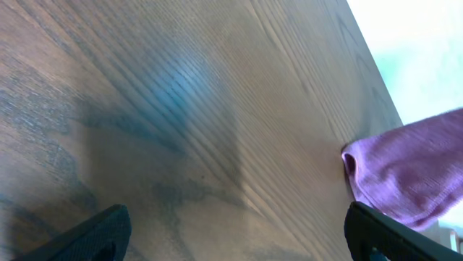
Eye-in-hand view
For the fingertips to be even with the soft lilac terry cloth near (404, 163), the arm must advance 21.1 centimetres.
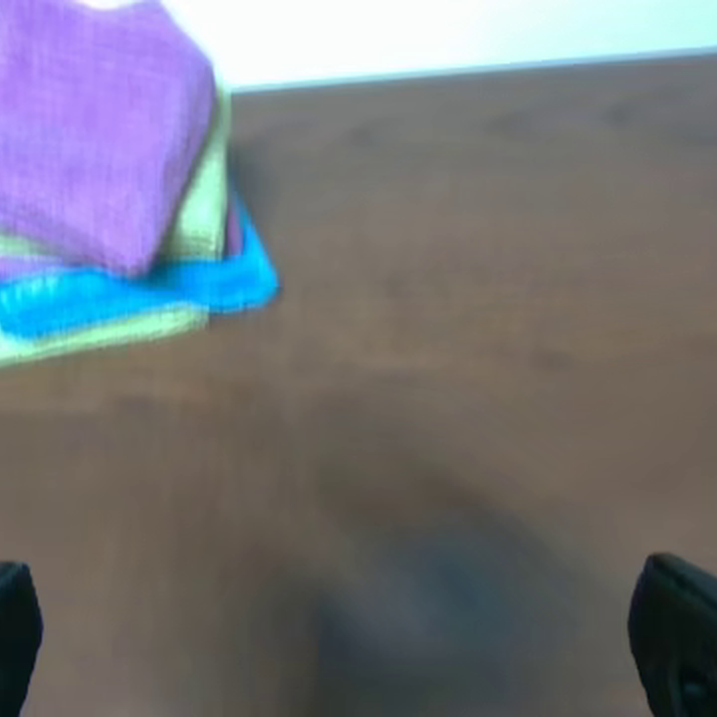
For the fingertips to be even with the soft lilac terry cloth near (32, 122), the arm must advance 25.5 centimetres.
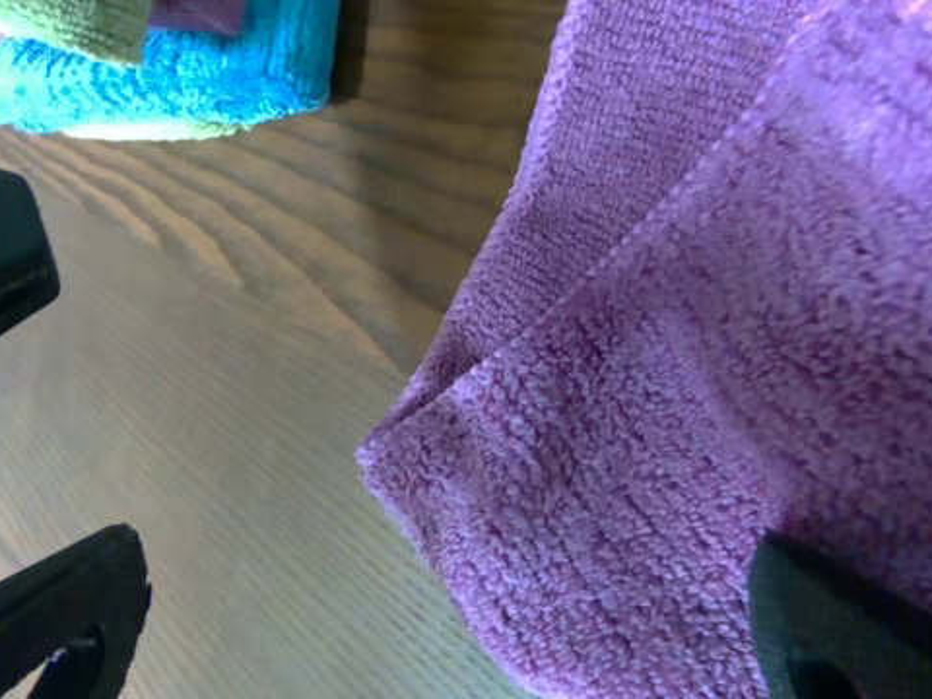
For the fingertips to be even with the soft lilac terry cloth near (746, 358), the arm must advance 2.1 centimetres.
